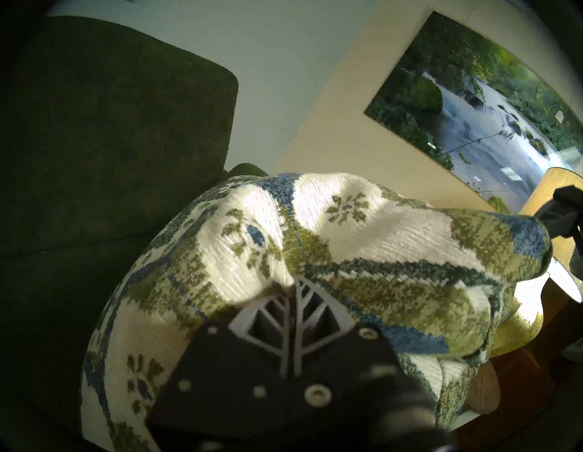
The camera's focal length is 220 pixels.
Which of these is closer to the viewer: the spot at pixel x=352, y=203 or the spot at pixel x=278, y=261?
The spot at pixel x=278, y=261, by the look of it.
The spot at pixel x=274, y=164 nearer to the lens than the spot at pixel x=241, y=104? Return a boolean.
False
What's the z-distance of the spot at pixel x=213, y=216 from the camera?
Around 11.2 cm.
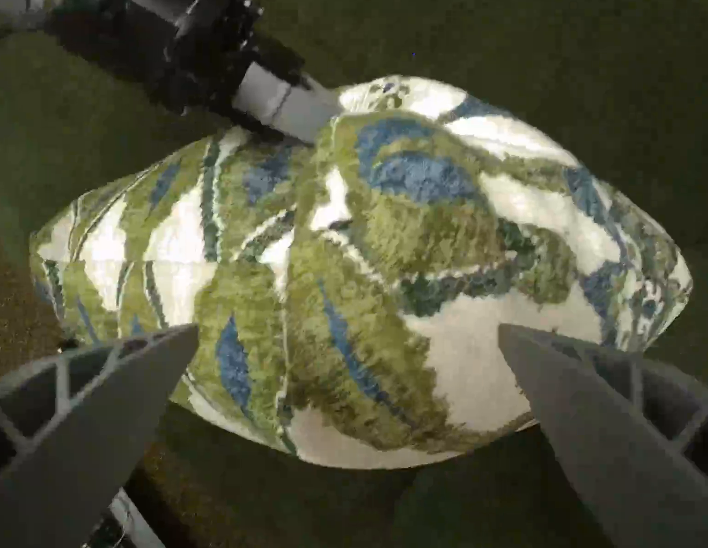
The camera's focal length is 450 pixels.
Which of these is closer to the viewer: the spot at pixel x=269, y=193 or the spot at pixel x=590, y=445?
The spot at pixel x=590, y=445, by the look of it.
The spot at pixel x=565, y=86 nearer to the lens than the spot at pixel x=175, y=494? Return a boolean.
True
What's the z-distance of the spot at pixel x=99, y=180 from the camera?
Around 52.8 cm.
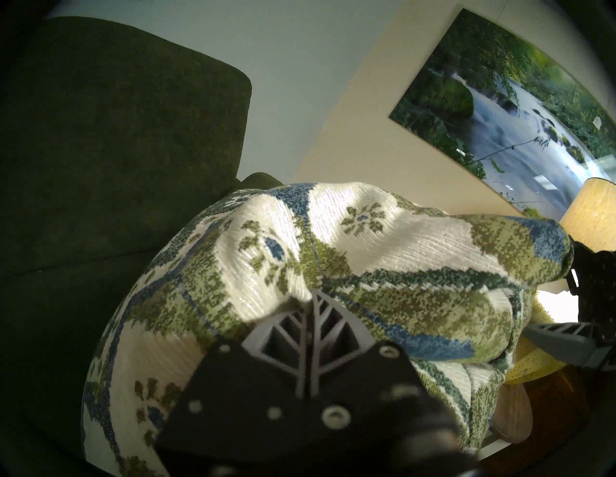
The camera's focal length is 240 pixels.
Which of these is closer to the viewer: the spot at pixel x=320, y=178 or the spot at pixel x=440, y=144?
The spot at pixel x=440, y=144, by the look of it.
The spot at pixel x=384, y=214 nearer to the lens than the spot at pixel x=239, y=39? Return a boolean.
True
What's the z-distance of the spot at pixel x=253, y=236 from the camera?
Around 11.0 cm.
